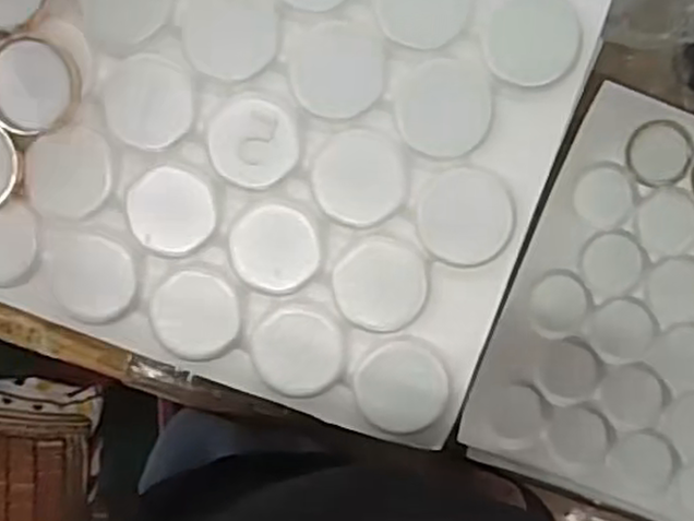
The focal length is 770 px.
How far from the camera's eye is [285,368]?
409 mm

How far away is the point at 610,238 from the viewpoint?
613mm

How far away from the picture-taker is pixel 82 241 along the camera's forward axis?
408mm

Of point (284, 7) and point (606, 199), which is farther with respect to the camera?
point (606, 199)

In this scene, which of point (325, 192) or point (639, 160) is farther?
point (639, 160)

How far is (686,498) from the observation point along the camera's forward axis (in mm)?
635

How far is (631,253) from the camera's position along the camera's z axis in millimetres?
614

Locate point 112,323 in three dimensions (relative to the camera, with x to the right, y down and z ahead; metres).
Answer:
(-0.125, 0.032, 0.414)

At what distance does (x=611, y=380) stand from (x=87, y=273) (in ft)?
1.39

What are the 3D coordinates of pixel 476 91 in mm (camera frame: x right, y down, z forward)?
(65, -87, 382)

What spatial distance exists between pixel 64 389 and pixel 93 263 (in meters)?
0.59

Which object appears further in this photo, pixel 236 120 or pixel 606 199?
pixel 606 199

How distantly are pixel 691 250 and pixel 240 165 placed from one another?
15.66 inches

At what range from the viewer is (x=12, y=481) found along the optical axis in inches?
36.07

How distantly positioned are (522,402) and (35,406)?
1.931ft

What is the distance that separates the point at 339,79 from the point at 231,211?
8.8cm

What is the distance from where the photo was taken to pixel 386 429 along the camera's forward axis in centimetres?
41.1

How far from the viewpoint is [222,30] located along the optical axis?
382mm

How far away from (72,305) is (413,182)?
0.632 ft

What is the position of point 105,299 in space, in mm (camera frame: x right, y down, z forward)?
(-128, 19, 411)

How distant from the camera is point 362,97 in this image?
38.5 cm
